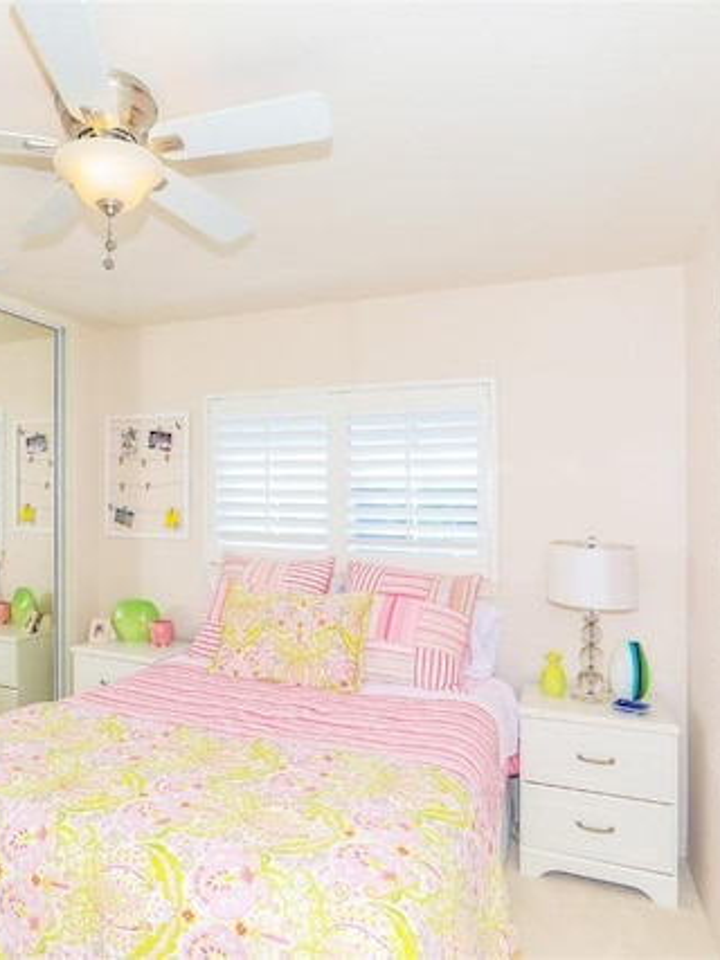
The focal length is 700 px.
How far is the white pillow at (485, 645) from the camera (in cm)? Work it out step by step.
Endpoints: (488, 602), (480, 680)
Real size ≈ 33.1 cm
Size in the image = √((488 − 480)² + (680 − 602)²) = 78 px
Depth = focal length × real size ÷ size in the image = 700 × 33.1 ÷ 78 = 297.1 cm
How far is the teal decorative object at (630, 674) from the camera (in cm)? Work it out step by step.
Endpoints: (630, 639), (630, 701)
Real size ≈ 23.6 cm
Size in the image = 701 − 639 = 62 px
Depth = focal length × real size ÷ size in the image = 700 × 23.6 ÷ 62 = 266.5 cm
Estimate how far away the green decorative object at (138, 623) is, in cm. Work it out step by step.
Endpoints: (110, 616), (160, 616)
Real size ≈ 26.4 cm
Size in the image = 160 − 110 = 50 px
Depth = focal length × real size ÷ size in the image = 700 × 26.4 ÷ 50 = 369.6 cm
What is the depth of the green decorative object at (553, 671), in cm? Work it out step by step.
Endpoints: (553, 649), (553, 698)
Real size ≈ 19.3 cm
Size in the image = 698 − 649 = 49 px
Depth = focal length × real size ÷ size in the image = 700 × 19.3 ÷ 49 = 275.7 cm
